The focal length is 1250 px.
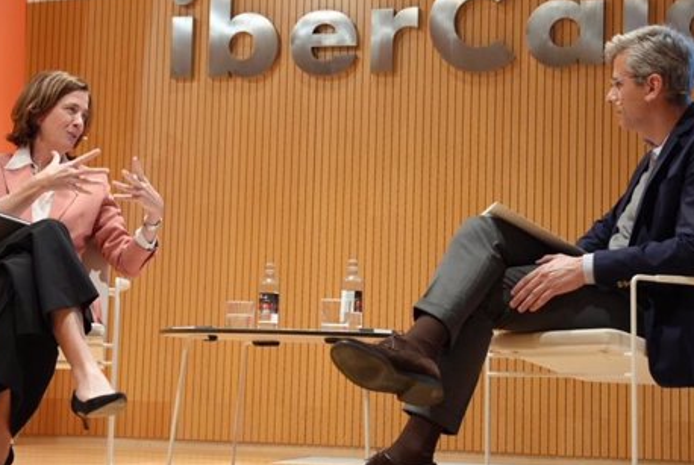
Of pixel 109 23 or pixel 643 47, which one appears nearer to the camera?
pixel 643 47

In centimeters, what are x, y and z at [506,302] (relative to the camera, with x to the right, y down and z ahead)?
(42, 18, 328)

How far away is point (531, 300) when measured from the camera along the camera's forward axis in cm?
322

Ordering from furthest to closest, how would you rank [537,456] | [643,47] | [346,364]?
[537,456] → [643,47] → [346,364]

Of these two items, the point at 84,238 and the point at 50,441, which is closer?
the point at 84,238

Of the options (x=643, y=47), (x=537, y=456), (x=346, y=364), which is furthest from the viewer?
(x=537, y=456)

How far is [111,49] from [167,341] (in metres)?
1.50

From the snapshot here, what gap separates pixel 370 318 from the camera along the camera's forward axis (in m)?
5.93

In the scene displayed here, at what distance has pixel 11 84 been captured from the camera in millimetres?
5827

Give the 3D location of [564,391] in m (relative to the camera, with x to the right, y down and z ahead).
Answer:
(0.98, 0.72, 5.66)

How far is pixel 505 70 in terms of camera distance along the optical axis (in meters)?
5.85

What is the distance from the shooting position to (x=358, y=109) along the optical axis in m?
6.00

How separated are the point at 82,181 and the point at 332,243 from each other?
2.22m

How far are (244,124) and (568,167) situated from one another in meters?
1.58

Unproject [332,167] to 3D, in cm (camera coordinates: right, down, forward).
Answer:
(-7, -31, 602)

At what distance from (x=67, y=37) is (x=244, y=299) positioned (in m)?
1.63

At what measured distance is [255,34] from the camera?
611 centimetres

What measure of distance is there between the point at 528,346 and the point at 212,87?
318cm

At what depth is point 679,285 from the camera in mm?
3312

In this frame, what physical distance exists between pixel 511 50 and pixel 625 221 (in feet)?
7.71

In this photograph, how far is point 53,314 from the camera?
340cm

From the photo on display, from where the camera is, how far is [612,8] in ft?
18.7

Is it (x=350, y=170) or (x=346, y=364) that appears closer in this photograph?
(x=346, y=364)
